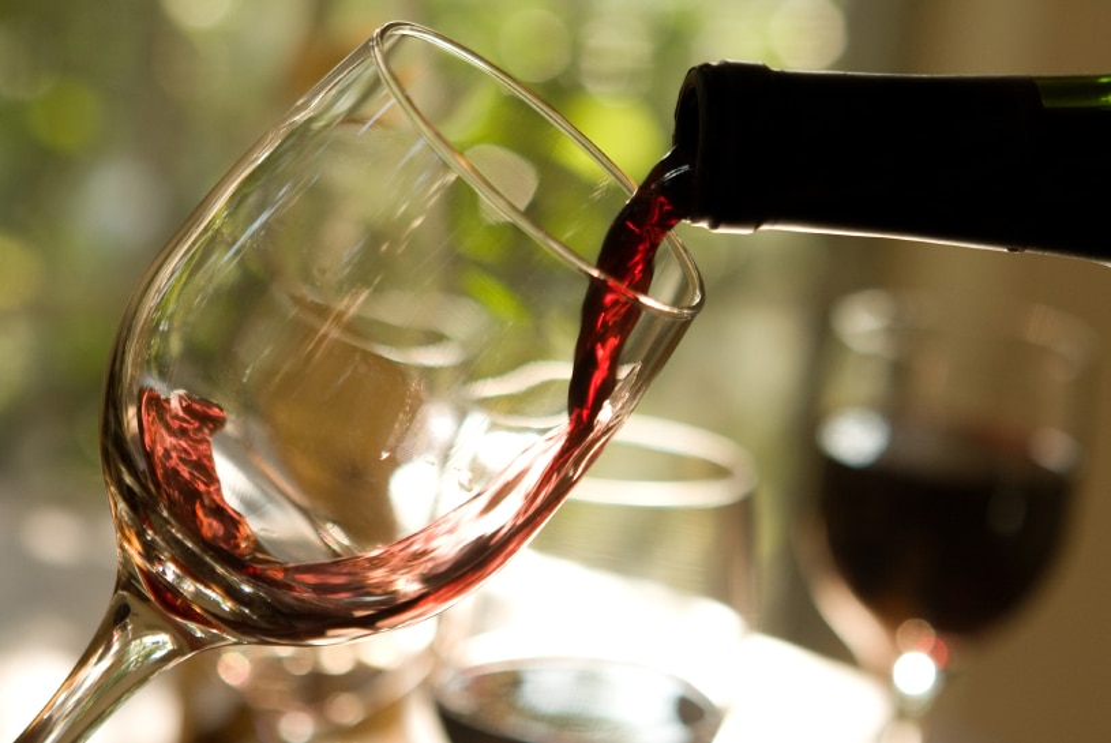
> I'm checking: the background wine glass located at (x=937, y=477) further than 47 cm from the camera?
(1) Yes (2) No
(1) Yes
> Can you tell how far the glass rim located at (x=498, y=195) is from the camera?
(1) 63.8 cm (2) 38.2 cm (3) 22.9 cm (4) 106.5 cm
(2) 38.2 cm
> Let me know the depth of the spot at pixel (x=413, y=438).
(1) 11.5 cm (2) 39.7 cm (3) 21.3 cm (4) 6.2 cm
(2) 39.7 cm
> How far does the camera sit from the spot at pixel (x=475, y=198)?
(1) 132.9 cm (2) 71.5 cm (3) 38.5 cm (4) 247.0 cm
(3) 38.5 cm
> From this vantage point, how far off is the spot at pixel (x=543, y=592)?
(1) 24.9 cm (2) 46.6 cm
(2) 46.6 cm
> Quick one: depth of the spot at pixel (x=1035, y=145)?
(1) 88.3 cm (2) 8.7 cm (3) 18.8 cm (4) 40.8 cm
(4) 40.8 cm
